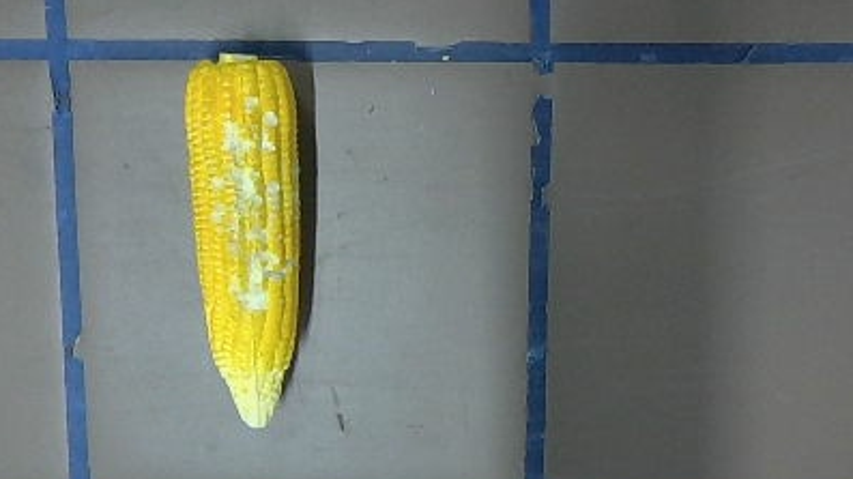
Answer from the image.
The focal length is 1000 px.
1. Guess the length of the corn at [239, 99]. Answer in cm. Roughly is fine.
18
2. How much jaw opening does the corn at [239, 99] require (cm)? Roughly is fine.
5
